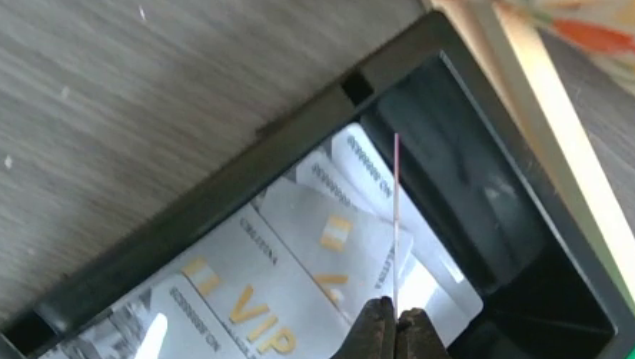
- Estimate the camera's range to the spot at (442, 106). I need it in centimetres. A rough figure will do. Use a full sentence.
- In this image, the depth of the spot at (442, 106) is roughly 18 cm.
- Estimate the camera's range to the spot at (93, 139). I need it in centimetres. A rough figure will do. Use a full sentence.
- In this image, the depth of the spot at (93, 139) is roughly 21 cm.
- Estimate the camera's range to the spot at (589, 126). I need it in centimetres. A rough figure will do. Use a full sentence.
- In this image, the depth of the spot at (589, 126) is roughly 28 cm.
